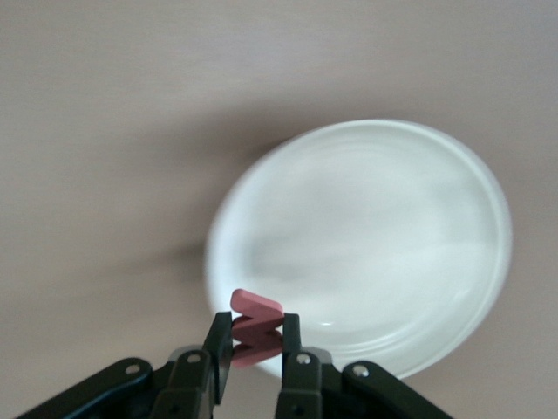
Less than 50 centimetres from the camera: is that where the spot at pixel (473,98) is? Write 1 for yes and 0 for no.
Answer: 1
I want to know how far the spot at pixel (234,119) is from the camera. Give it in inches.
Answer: 8.3
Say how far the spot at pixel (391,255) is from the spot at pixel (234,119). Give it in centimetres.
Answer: 14.4
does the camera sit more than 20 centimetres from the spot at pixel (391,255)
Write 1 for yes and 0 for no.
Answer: 1
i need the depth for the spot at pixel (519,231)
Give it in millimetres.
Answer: 246
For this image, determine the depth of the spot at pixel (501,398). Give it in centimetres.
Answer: 29.8
